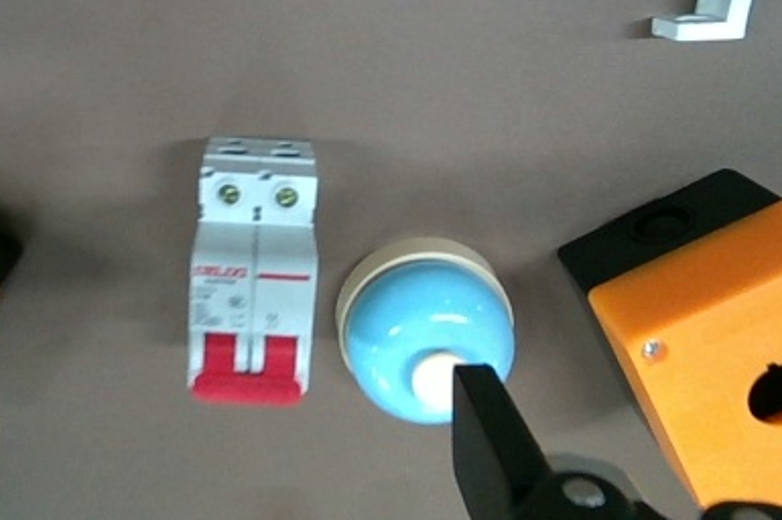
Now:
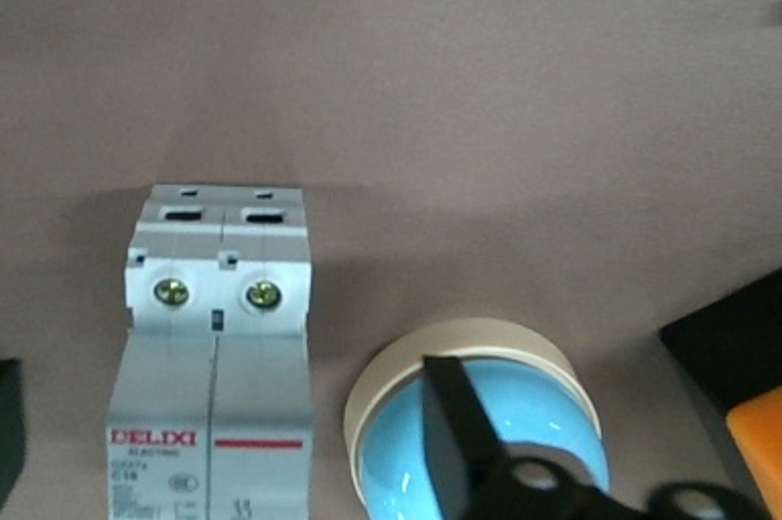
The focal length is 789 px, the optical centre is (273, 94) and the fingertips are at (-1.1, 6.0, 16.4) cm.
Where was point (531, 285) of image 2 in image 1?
[467, 214]
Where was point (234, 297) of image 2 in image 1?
[268, 198]
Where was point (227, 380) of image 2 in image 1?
[264, 244]
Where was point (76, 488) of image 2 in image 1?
[154, 356]
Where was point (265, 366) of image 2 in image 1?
[287, 239]
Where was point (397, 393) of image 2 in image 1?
[372, 283]
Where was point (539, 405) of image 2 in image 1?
[470, 293]
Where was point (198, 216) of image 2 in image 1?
[244, 152]
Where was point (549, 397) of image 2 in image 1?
[477, 288]
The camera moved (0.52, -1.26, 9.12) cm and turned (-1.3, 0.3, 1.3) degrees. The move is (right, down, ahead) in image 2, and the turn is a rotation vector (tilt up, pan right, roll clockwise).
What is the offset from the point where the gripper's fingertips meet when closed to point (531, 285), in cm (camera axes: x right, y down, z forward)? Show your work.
Match in image 1: (467, 214)
Lens distortion: small
Without the rotation = (467, 214) rotated by (1.3, -0.3, -1.3) degrees = (464, 191)
Disparity in y = 191 − 285 = -94 px
Pixels from centre = 191 − 94 = 97 px
Depth = (focal length × move down − pixels from centre × move ahead) ÷ disparity = (789 × (-1.26) − 97 × 9.12) ÷ (-94) = (-994.14 − 884.64) ÷ (-94) = -1878.78 ÷ (-94) = 20.0 cm
Right of the camera = (x − centre x) × depth ÷ focal length = (531 − 273) × 20.0 ÷ 789 = 6.5 cm
Down from the camera = (y − centre y) × depth ÷ focal length = (285 − 94) × 20.0 ÷ 789 = 4.8 cm
From the fingertips = (right, down, depth) − fingertips = (6.5, 4.8, 20.0) − (-1.1, 6.0, 16.4) = (7.6, -1.2, 3.6) cm
Is that point where the fingertips would close? no
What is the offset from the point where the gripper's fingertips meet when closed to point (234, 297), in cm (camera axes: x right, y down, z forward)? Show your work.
Match in image 1: (268, 198)
Lens distortion: small
Without the rotation = (268, 198) rotated by (1.3, -0.3, -1.3) degrees = (266, 180)
Disparity in y = 180 − 297 = -117 px
Pixels from centre = 180 − 94 = 86 px
Depth = (focal length × move down − pixels from centre × move ahead) ÷ disparity = (789 × (-1.26) − 86 × 9.12) ÷ (-117) = (-994.14 − 784.32) ÷ (-117) = -1778.46 ÷ (-117) = 15.2 cm
Right of the camera = (x − centre x) × depth ÷ focal length = (234 − 273) × 15.2 ÷ 789 = -0.8 cm
Down from the camera = (y − centre y) × depth ÷ focal length = (297 − 94) × 15.2 ÷ 789 = 3.9 cm
From the fingertips = (right, down, depth) − fingertips = (-0.8, 3.9, 15.2) − (-1.1, 6.0, 16.4) = (0.3, -2.1, -1.2) cm
Is that point where the fingertips would close? no
